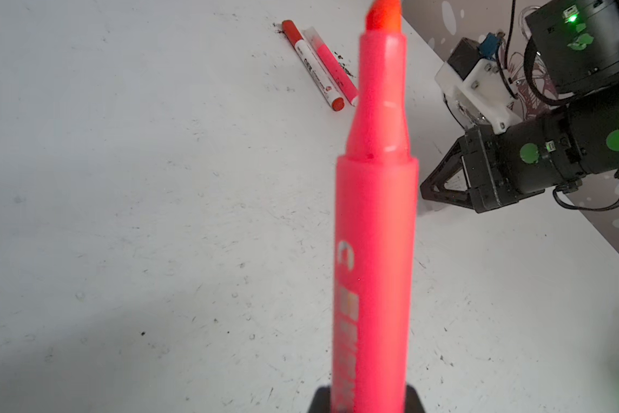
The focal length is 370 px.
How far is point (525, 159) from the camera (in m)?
0.295
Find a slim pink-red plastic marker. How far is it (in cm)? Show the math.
Location: (377, 168)
Endpoints: (334, 254), (411, 257)
Apparent size = √((411 - 334)² + (257 - 254)²) = 77 px
True size ≈ 1.3 cm
Depth = focal length × true size / apparent size = 370 × 1.3 / 77 = 6.2 cm
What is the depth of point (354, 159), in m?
0.061
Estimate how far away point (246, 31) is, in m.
0.440
